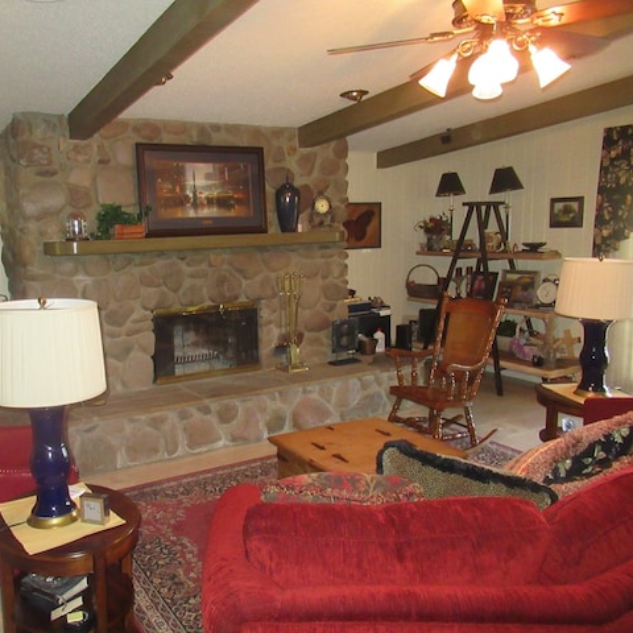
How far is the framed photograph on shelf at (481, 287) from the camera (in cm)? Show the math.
Edges: (469, 287), (496, 287)
True span ≈ 25.5 cm
Apparent span = 496 − 469 = 27 px
Focal length ≈ 580 px
Depth = focal length × true span / apparent span = 580 × 25.5 / 27 = 547.8 cm
